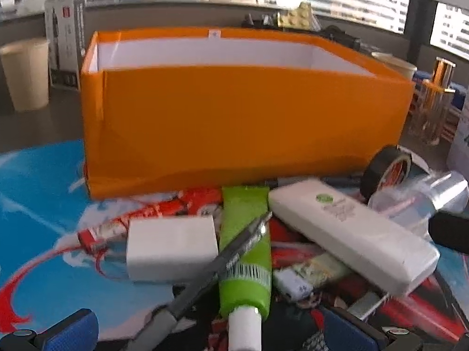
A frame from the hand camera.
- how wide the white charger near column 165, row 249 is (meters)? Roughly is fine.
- Roughly 0.05 meters.
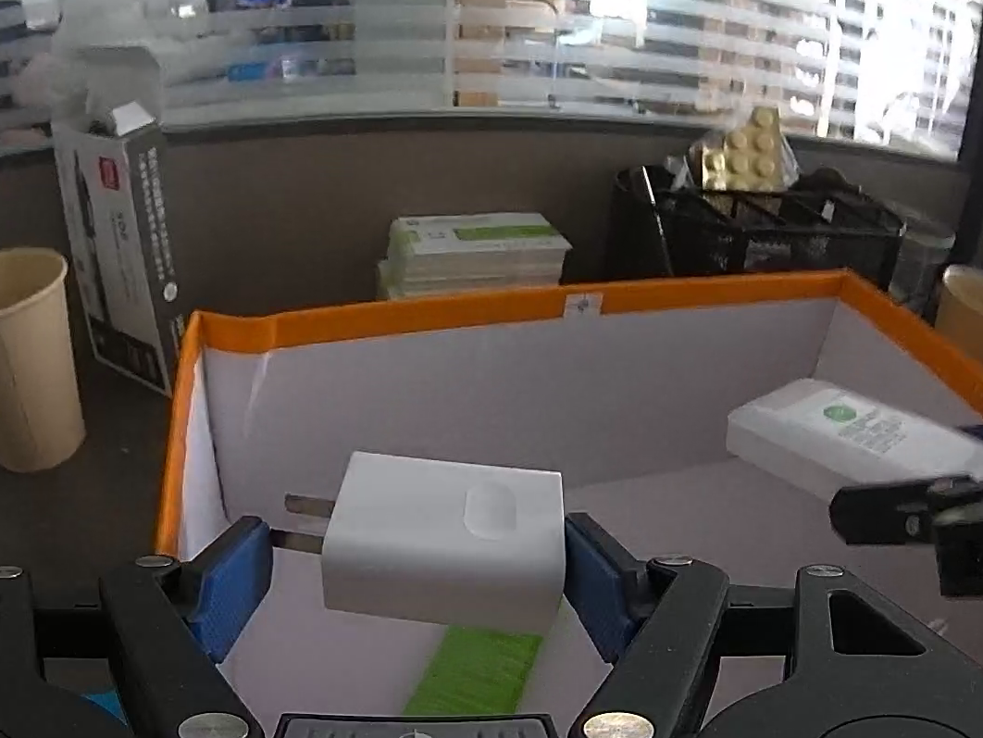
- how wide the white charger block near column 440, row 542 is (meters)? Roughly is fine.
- Roughly 0.05 meters.
